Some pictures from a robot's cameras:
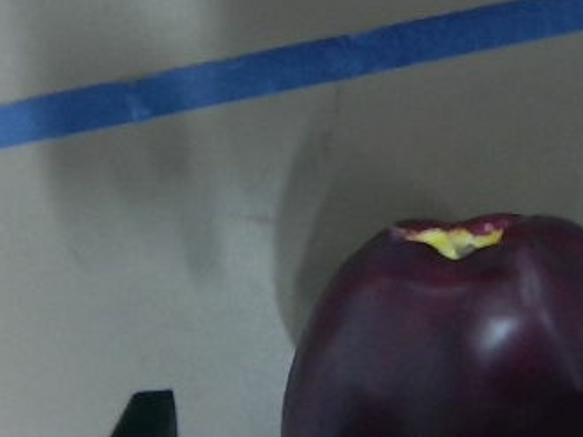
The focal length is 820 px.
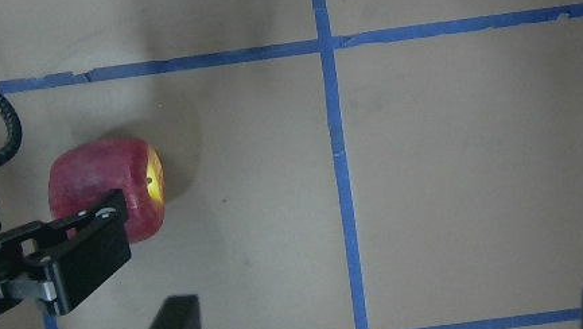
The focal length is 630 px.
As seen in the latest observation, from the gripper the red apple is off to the left.
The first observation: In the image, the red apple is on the right.
